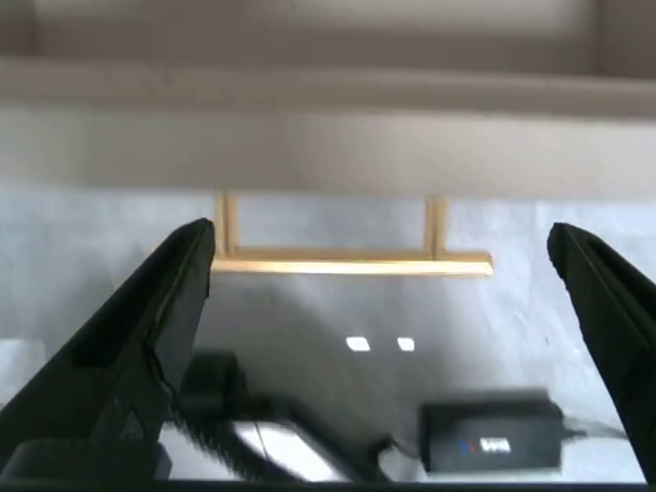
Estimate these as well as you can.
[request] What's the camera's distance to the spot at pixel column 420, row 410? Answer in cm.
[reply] 66.8 centimeters.
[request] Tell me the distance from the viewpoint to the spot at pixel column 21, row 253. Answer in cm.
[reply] 65.8 centimeters.
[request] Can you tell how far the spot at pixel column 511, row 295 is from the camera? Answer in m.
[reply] 0.645 meters.
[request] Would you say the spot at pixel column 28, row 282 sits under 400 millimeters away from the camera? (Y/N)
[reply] N.
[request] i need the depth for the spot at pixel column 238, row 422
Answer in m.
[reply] 0.402 meters.
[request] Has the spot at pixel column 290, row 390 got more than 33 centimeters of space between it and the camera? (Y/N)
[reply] Y.
